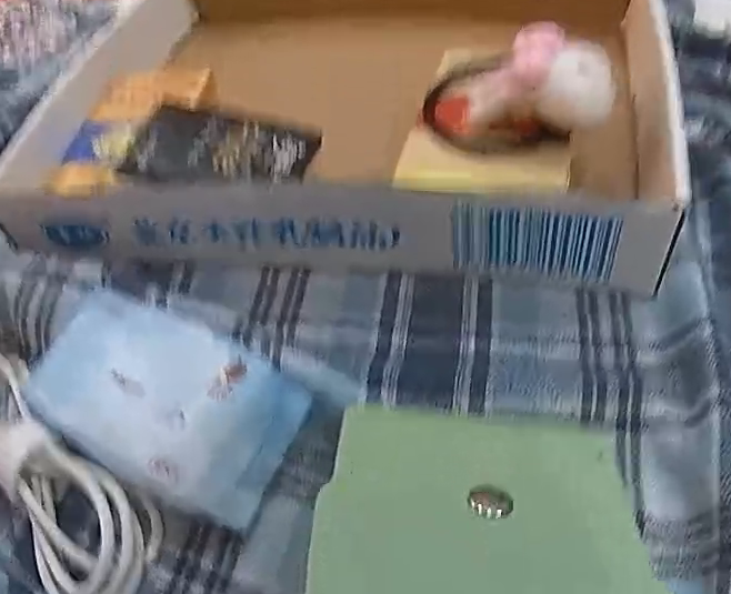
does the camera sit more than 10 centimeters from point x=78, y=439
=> Yes
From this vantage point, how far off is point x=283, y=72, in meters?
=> 0.310
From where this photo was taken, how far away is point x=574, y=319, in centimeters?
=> 20.0
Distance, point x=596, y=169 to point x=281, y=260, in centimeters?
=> 11.9
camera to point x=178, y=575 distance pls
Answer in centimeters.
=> 16.3
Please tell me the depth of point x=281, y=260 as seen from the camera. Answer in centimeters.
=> 22.6
